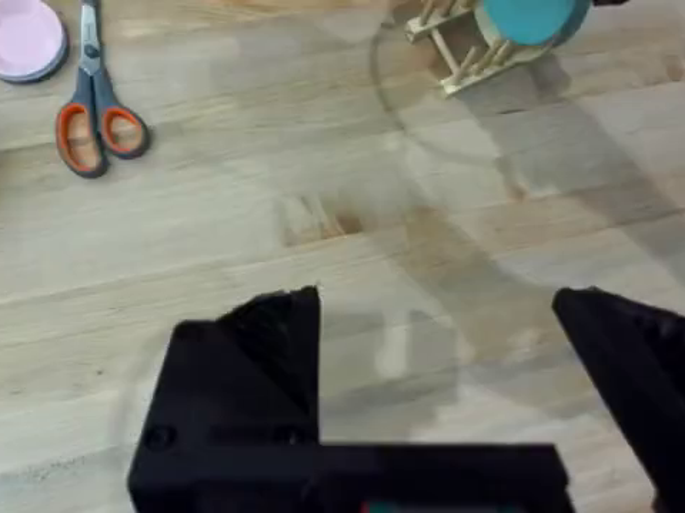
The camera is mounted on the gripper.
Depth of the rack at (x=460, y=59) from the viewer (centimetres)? 53 centimetres
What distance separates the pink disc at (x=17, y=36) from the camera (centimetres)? 46 centimetres
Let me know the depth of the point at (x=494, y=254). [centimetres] 50 centimetres
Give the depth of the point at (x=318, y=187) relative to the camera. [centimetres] 49 centimetres
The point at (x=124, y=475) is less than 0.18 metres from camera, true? No
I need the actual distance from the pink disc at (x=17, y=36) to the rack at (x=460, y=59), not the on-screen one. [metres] 0.42 metres
